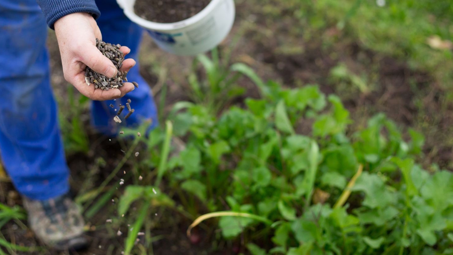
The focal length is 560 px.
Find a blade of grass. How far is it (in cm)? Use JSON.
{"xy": [158, 182], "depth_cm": 143.0}
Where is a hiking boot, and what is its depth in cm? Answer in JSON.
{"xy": [57, 222], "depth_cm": 149.2}
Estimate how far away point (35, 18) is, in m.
1.312
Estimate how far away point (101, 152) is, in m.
1.702
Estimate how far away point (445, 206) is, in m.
1.248
